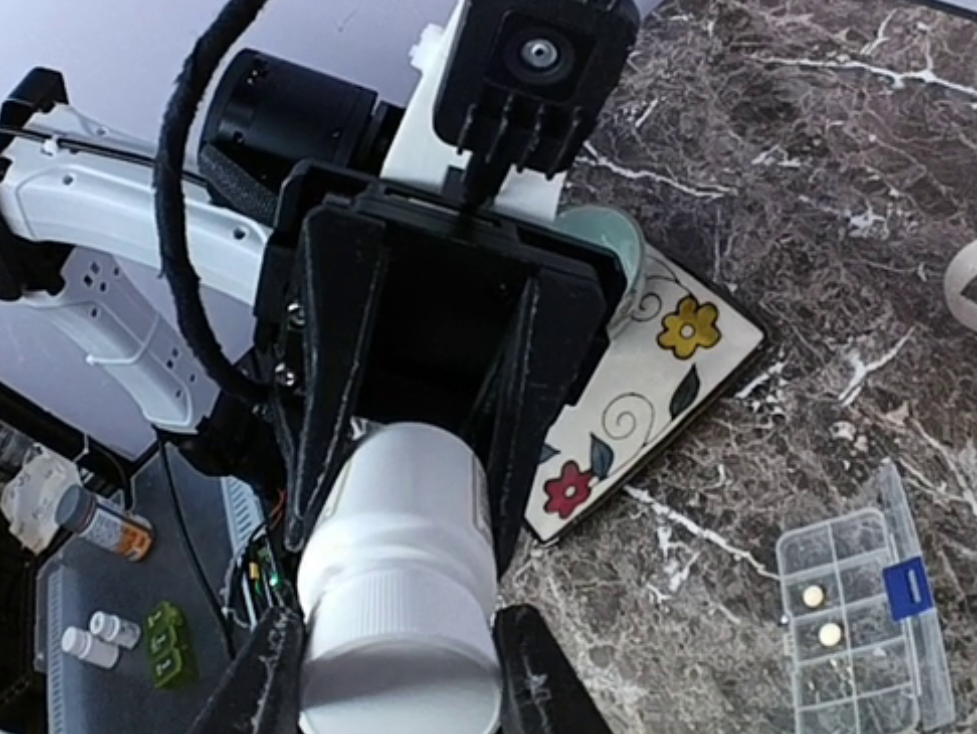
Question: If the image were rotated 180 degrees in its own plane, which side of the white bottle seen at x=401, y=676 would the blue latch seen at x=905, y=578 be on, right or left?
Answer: left

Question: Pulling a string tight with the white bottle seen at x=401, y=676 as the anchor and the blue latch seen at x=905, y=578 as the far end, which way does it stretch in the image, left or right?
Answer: right

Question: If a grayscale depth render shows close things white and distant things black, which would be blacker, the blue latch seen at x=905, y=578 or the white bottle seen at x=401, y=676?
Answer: the blue latch

